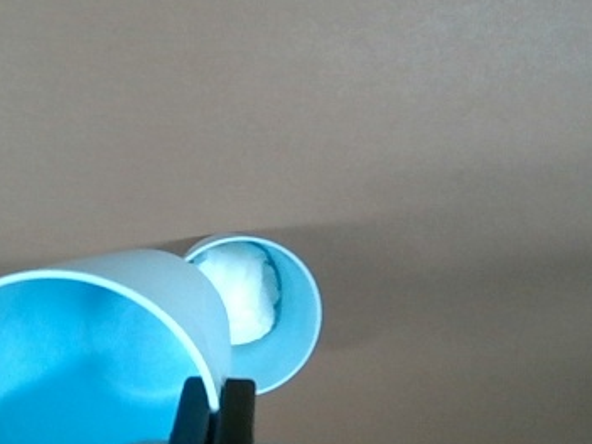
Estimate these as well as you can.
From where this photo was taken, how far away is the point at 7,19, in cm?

Around 34.3 centimeters

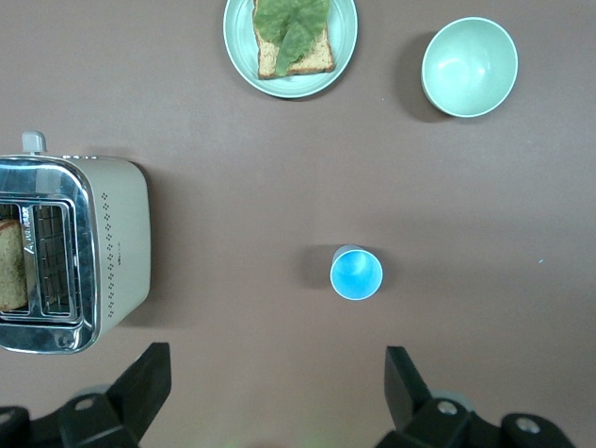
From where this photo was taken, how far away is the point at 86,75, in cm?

Around 58.3 centimeters

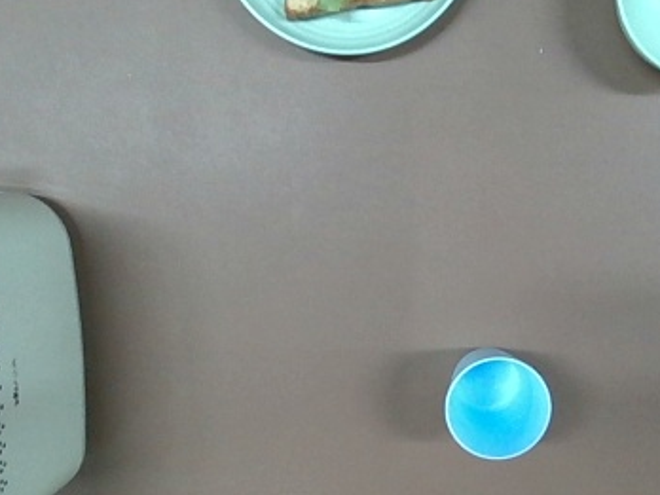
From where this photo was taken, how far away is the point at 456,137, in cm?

Around 58.8 centimeters

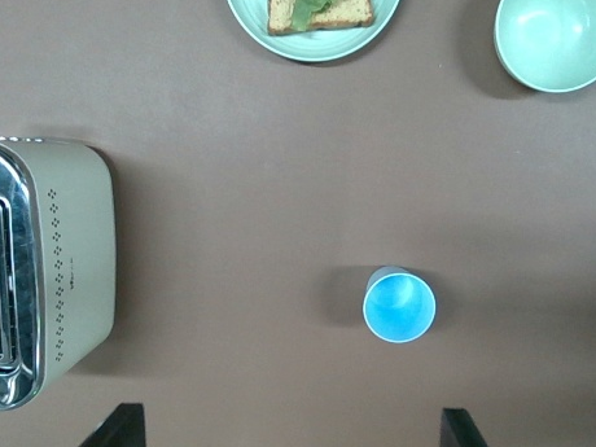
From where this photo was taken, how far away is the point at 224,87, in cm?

Around 59.3 centimeters

